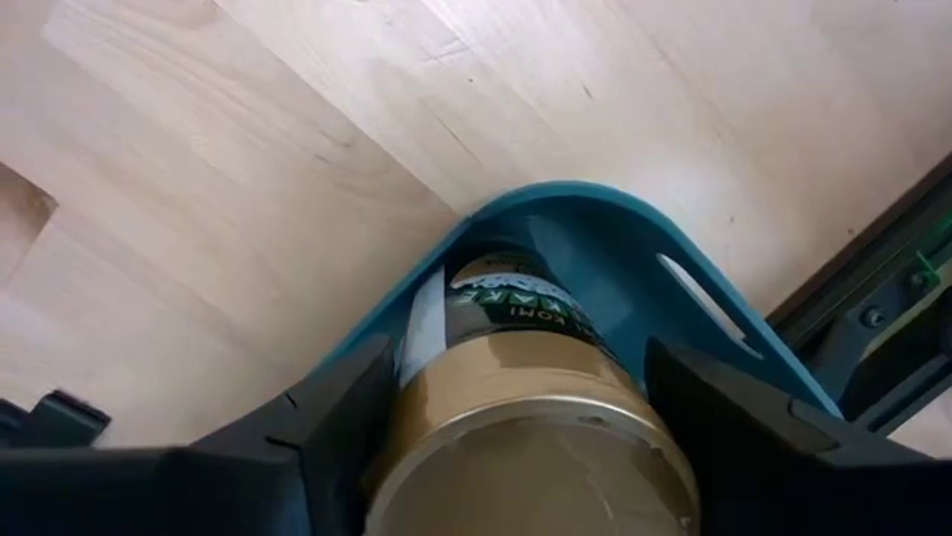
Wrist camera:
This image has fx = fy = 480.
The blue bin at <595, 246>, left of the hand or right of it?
right
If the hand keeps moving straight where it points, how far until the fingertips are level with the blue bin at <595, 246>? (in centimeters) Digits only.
9.0
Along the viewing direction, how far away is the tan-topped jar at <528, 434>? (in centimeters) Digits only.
7.2
